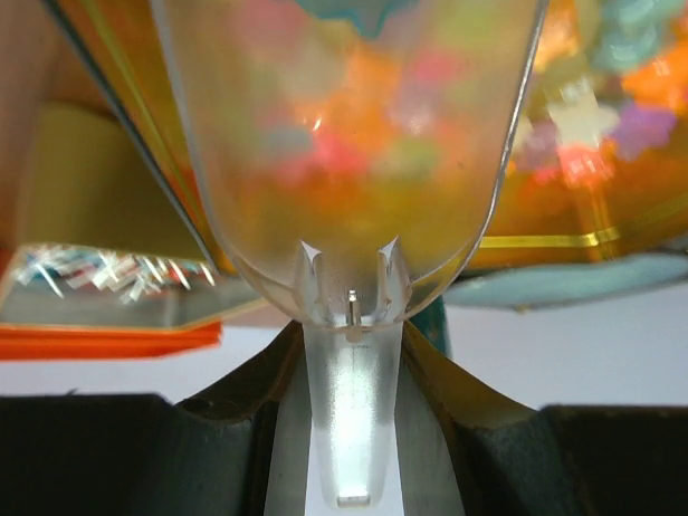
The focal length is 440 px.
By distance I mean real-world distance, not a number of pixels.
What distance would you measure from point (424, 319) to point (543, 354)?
0.969 feet

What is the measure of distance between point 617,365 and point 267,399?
534 mm

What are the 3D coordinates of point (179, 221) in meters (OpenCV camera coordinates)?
(-0.062, -0.014, 0.167)

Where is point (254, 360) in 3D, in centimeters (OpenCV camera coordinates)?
(-2.0, 2.3, 9.8)

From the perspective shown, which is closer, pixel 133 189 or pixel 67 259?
pixel 133 189

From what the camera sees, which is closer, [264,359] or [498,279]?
[264,359]

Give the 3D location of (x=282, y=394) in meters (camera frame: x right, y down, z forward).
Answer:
(-0.011, 0.025, 0.079)

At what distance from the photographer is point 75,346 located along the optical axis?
1.485 ft

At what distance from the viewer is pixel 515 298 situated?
0.454 meters

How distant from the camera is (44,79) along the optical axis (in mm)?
136

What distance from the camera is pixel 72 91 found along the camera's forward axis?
141 mm

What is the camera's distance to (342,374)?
109mm

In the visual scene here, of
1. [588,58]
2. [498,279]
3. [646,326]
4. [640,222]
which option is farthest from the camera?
[646,326]

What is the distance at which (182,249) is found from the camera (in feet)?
0.535

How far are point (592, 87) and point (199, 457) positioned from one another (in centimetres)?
16.2

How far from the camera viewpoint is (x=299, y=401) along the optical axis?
0.327 feet

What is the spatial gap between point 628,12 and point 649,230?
0.329ft

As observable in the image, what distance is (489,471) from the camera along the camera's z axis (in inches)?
1.90

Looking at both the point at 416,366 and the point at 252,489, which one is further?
the point at 416,366

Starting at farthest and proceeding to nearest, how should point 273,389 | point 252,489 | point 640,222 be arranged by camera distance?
1. point 640,222
2. point 273,389
3. point 252,489

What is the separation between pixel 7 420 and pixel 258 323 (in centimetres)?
63.5

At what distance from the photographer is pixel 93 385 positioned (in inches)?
24.47

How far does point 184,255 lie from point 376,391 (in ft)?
0.299
